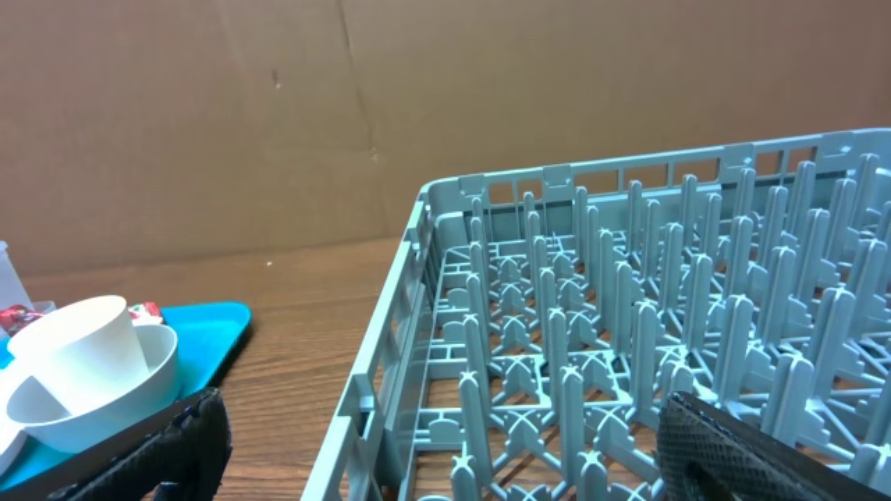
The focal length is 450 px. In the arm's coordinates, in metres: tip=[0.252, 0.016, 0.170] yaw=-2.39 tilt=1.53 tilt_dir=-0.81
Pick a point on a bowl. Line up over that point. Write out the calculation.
Bowl: at (70, 432)
Spot straight below the gripper: below the picture
Error right in the picture ≈ -0.291 m
Error up in the picture ≈ 0.156 m
Picture right, in the arm's axes = (cos(yaw), sin(yaw)) = (cos(-2.39), sin(-2.39)) = (-0.731, -0.683)
Picture up, in the arm's axes = (-sin(yaw), cos(yaw)) = (0.683, -0.731)
Move = error right · picture right + error up · picture up = -0.291 · (-0.731, -0.683) + 0.156 · (0.683, -0.731) = (0.319, 0.085) m
Goal = tip + move = (0.252, 0.016) + (0.319, 0.085) = (0.571, 0.101) m
Distance to move = √(0.319² + 0.085²) = 0.330 m
Lined up to begin with (within 0.02 m)? 0.330 ≥ 0.02, so no
